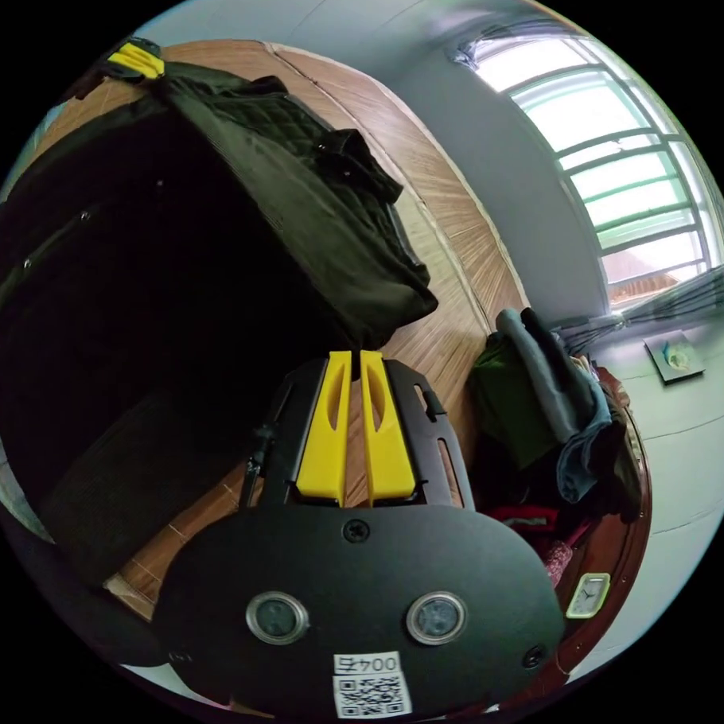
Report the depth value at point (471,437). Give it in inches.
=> about 16.4 inches
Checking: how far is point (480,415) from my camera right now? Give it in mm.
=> about 426 millimetres
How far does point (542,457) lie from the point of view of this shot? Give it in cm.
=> about 35.1 centimetres
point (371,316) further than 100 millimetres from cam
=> yep
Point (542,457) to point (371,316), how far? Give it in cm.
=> about 46.4 centimetres
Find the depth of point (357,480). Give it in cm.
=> about 24.4 centimetres
